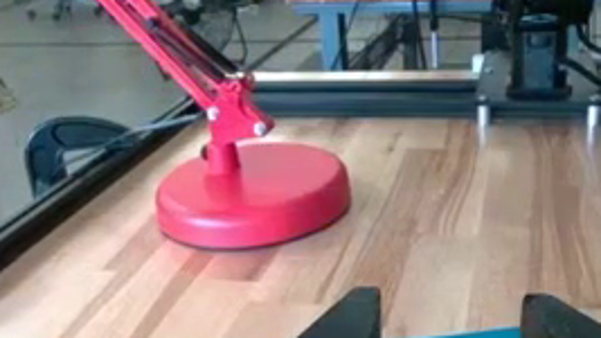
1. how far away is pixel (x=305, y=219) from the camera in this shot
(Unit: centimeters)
Pixel (x=305, y=219) sits about 51.8cm away.
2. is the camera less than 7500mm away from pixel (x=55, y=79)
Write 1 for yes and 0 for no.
1
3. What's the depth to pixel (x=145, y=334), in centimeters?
Estimated at 42.8cm.
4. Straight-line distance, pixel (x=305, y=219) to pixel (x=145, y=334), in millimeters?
Roughly 142mm.
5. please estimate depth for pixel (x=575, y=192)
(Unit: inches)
Somewhere near 20.7in.
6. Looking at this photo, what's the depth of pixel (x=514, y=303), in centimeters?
Close to 39.9cm.
